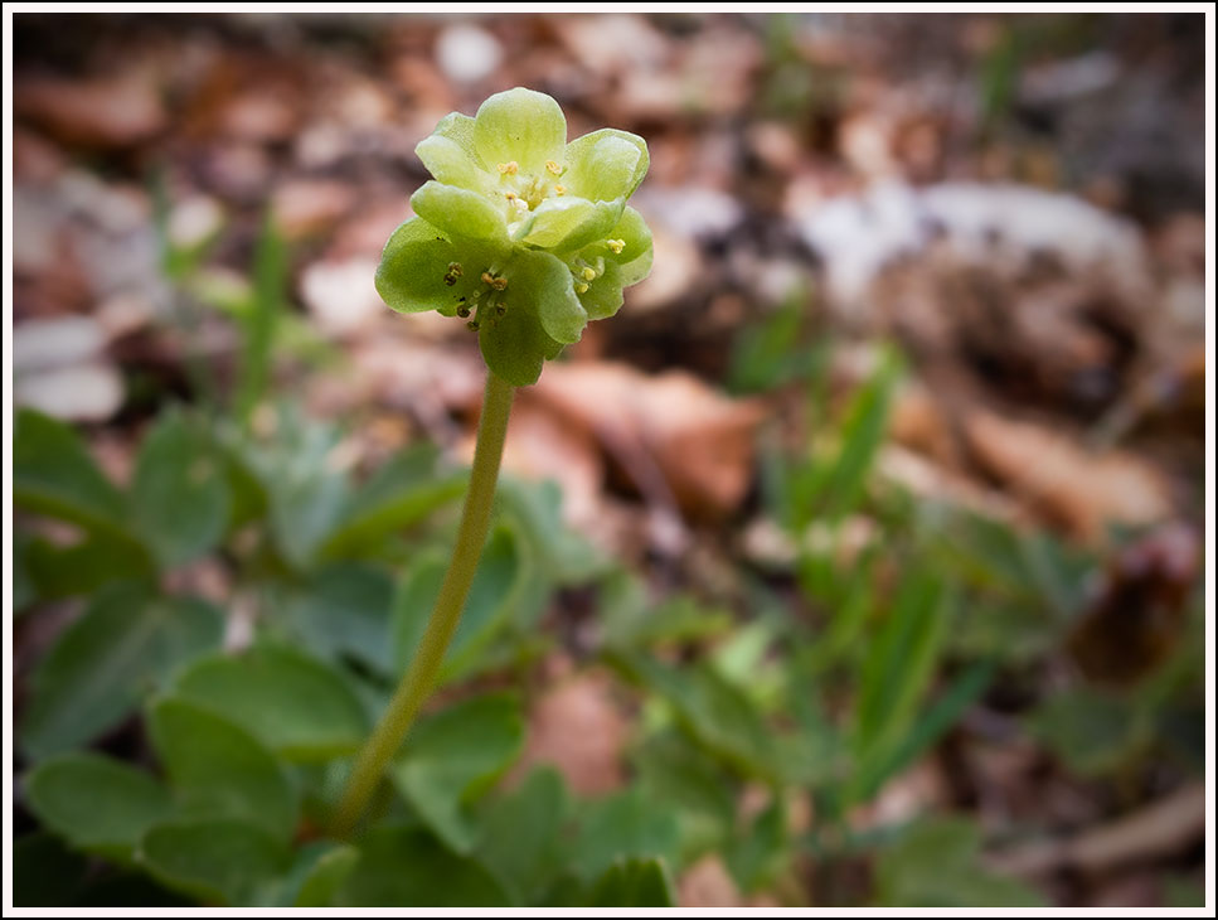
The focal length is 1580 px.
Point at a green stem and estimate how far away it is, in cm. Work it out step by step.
Location: (438, 616)
Edge pixels: (348, 836), (514, 390)
Size in pixels = √((514 − 348)² + (836 − 390)²) = 476 px
True size ≈ 2.1 cm
Depth = focal length × true size / size in pixels = 1580 × 2.1 / 476 = 7.0 cm
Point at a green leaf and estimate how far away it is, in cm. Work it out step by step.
Location: (112, 664)
Edge pixels: (22, 737), (195, 599)
Size in pixels = √((195 − 22)² + (737 − 599)²) = 221 px
True size ≈ 1.2 cm
Depth = focal length × true size / size in pixels = 1580 × 1.2 / 221 = 8.6 cm
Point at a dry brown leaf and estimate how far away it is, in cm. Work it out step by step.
Location: (661, 431)
Edge pixels: (546, 371), (750, 477)
Size in pixels = √((750 − 546)² + (477 − 371)²) = 230 px
True size ≈ 1.9 cm
Depth = focal length × true size / size in pixels = 1580 × 1.9 / 230 = 13.1 cm
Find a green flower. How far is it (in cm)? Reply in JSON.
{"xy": [520, 231], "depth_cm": 6.3}
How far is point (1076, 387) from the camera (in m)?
0.15
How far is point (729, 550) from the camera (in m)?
0.13
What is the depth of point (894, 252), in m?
0.16
